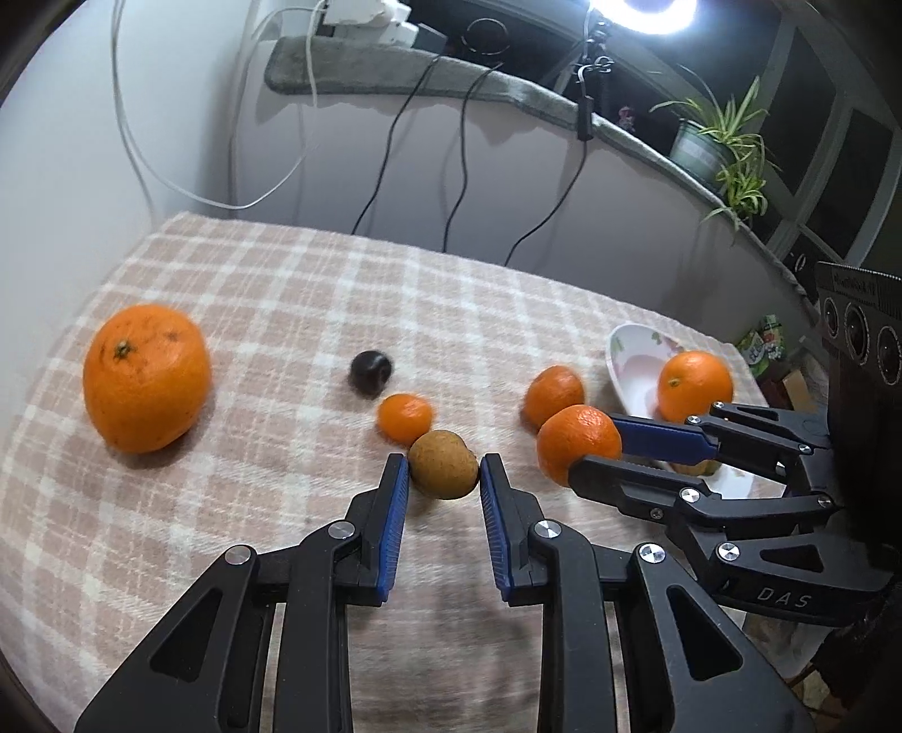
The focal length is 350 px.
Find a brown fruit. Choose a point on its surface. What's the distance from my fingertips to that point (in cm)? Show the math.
Where the fingertips would meet: at (443, 465), depth ≈ 13.1 cm
Brown fruit: at (443, 464), depth ≈ 11.3 cm
Forward = object depth - fingertip depth = 11.3 - 13.1 = -1.8 cm
Right of the fingertips ≈ 0.0 cm
Down from the fingertips ≈ -0.5 cm
Distance = √(forward² + right² + down²) = √((-1.8)² + 0.0² + (-0.5)²) = 1.9 cm
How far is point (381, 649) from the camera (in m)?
0.103
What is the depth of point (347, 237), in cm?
28.5
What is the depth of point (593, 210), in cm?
45.7
